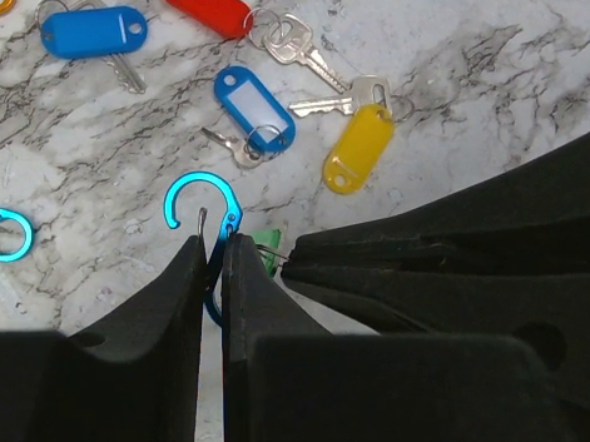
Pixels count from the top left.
From the camera's view, is the claim 'the blue tag at (99, 31) is not left of the yellow tag at (357, 150)' mistaken?
A) no B) yes
Answer:
B
Sweeping across the image from its left edge, which of the yellow tag at (357, 150) or the blue tag at (99, 31) would the gripper draw level with first?
A) the blue tag B) the yellow tag
Answer:
A
